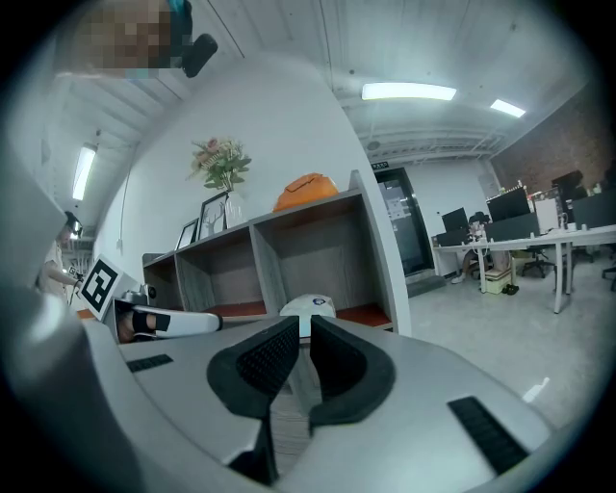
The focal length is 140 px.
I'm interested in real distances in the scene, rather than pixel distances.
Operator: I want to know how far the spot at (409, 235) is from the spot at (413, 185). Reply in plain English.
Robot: It's about 3.8 feet.
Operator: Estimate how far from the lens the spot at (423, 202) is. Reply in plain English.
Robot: Roughly 8.9 feet from the viewpoint.
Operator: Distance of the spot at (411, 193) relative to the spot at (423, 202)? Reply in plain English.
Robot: Roughly 1.2 feet.
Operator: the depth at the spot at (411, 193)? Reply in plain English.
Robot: 9.3 feet or so.
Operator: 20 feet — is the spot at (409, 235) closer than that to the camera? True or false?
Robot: True
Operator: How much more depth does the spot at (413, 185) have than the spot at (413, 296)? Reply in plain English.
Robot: The spot at (413, 185) is farther by 1.3 feet.
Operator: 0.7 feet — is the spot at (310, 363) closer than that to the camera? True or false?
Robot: False
